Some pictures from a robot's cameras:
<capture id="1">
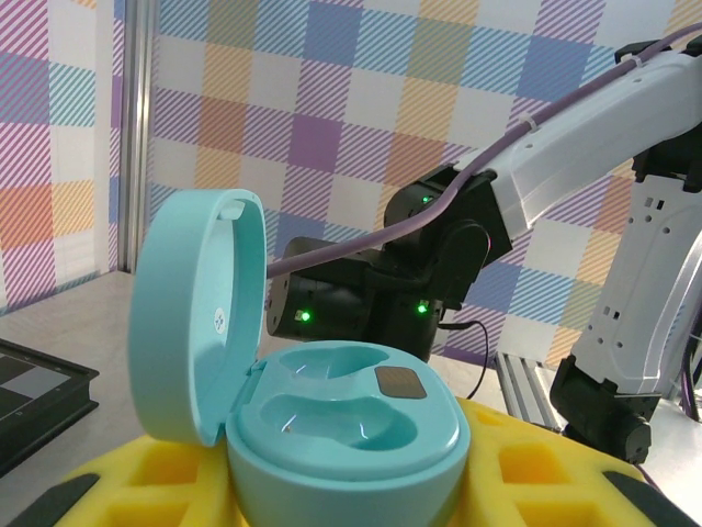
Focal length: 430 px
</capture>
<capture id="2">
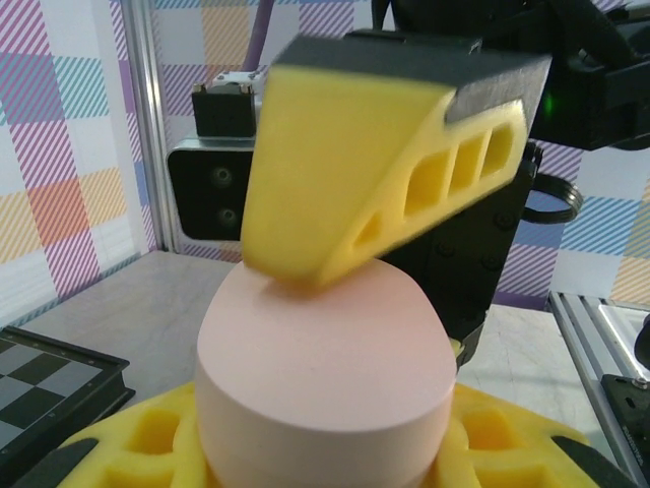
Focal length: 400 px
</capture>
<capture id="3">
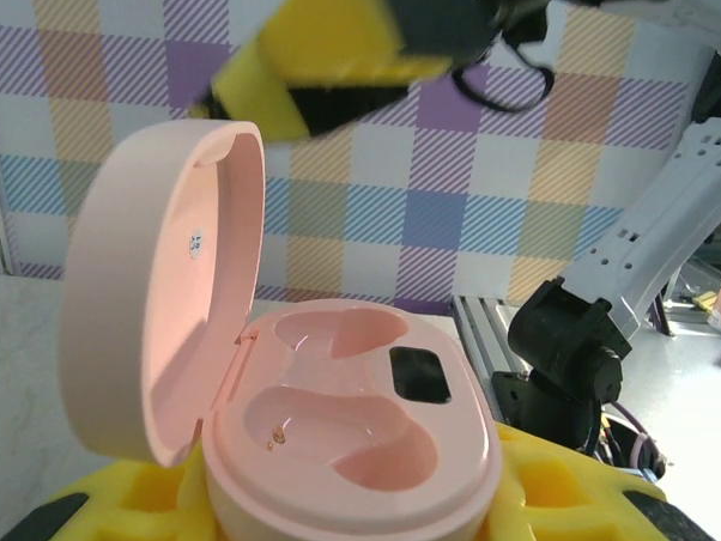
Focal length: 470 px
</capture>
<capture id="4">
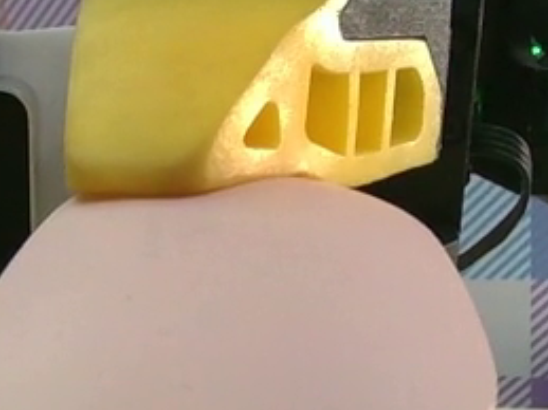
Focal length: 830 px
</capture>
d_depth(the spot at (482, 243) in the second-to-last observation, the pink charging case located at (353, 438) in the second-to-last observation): 66.0cm
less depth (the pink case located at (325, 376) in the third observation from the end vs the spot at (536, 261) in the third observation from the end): The pink case located at (325, 376) in the third observation from the end
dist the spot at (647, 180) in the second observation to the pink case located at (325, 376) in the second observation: 70.0cm
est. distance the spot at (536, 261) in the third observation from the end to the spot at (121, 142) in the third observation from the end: 74.7cm
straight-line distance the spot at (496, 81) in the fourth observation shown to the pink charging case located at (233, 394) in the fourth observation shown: 20.1cm
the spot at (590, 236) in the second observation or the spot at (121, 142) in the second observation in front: The spot at (590, 236) in the second observation
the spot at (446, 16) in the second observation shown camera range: 15.8cm
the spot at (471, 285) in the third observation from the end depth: 13.5cm
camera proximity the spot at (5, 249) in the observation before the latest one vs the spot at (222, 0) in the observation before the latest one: The spot at (222, 0) in the observation before the latest one
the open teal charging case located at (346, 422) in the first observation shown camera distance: 7.8cm
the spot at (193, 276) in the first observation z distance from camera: 6.3cm
